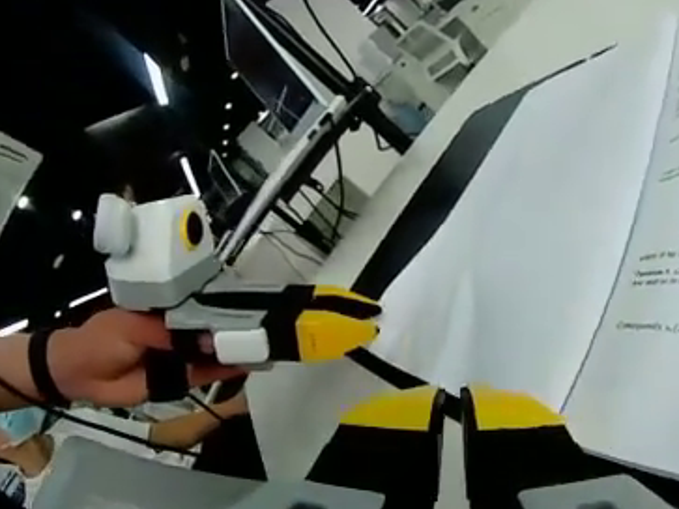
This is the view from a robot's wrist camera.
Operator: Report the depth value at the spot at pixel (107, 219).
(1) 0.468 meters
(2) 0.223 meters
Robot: (2) 0.223 meters
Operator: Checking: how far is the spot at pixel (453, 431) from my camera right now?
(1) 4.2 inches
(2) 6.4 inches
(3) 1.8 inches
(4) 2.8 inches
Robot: (2) 6.4 inches
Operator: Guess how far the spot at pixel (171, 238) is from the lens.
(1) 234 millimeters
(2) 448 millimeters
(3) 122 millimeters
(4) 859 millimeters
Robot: (1) 234 millimeters
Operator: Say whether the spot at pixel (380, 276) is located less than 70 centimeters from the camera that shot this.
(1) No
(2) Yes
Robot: (2) Yes
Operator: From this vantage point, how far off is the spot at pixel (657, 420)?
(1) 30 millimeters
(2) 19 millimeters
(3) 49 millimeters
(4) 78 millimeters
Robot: (4) 78 millimeters
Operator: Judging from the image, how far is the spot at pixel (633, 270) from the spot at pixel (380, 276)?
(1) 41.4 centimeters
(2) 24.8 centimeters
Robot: (2) 24.8 centimeters
